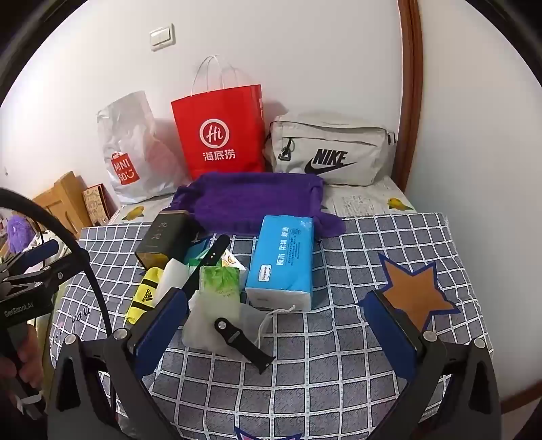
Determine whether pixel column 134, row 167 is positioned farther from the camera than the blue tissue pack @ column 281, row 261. Yes.
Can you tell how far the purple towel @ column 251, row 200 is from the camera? Around 51.7 centimetres.
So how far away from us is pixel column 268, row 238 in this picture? 33.4 centimetres.
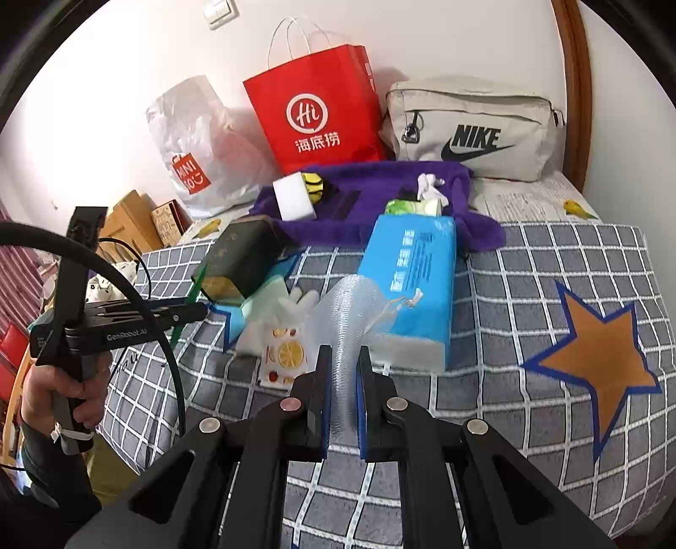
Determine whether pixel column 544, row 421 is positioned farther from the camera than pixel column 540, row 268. No.
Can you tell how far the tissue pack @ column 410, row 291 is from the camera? Around 20.4 centimetres.
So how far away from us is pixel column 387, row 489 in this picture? 15.1 centimetres.
